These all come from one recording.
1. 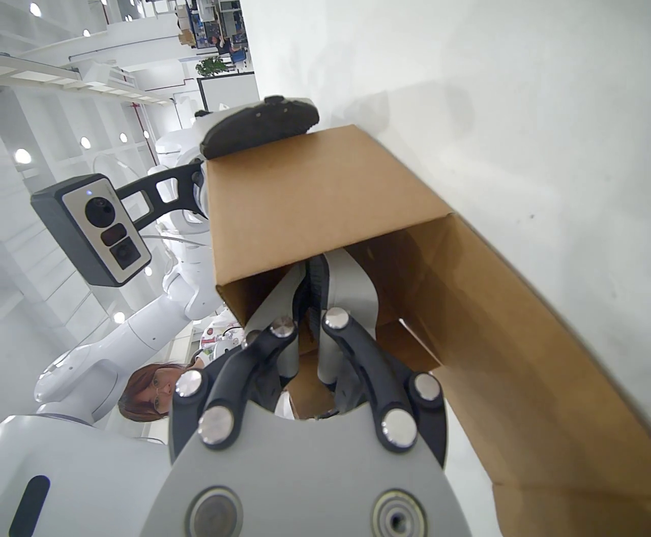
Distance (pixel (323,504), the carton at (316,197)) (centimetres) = 8.5
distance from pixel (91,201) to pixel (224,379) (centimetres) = 13.9
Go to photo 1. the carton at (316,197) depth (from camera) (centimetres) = 9.0
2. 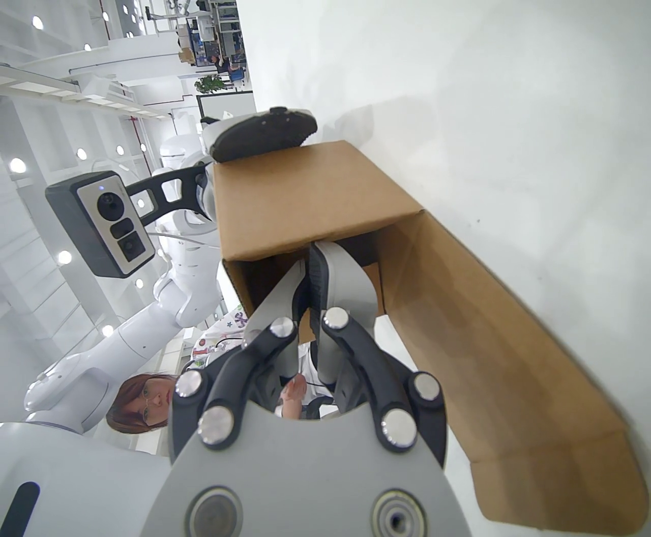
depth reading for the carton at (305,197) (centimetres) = 10.9
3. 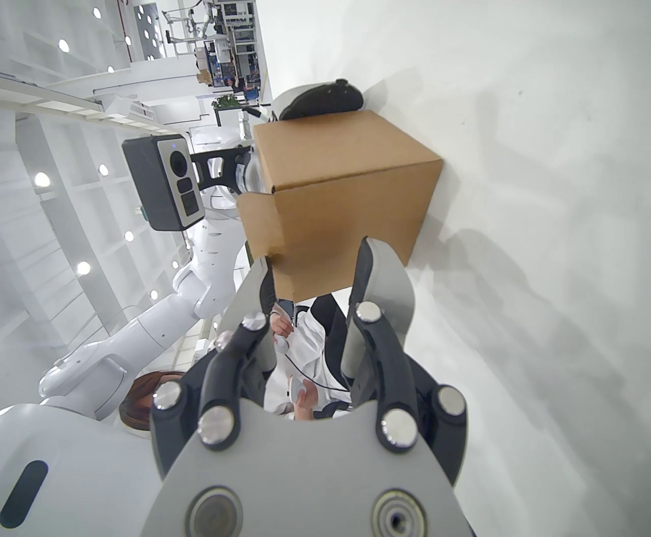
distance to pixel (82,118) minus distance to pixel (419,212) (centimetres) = 422.5
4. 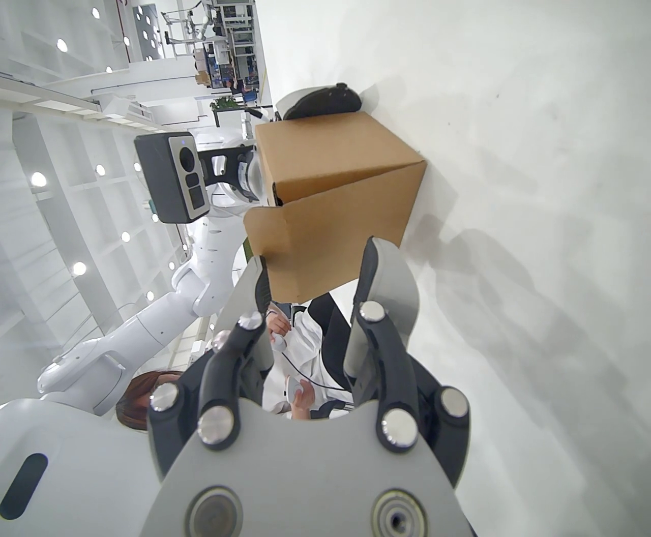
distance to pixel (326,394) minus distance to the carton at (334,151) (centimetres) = 63.6
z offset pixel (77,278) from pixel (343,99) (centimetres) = 392.9
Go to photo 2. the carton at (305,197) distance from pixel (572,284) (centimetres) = 9.3
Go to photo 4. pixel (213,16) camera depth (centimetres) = 410.9
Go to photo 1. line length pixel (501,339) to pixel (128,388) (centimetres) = 89.9
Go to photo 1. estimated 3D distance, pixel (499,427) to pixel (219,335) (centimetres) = 90.7
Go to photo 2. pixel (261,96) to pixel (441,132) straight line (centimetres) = 44.0
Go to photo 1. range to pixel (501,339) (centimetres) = 6.9
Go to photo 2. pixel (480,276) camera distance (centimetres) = 7.2
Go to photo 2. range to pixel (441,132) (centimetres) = 7.3
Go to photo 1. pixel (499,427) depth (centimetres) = 7.9
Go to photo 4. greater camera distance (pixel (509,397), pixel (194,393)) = pixel (509,397)
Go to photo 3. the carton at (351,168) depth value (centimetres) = 10.5
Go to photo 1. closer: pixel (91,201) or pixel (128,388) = pixel (91,201)
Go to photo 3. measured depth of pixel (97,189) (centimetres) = 460.3
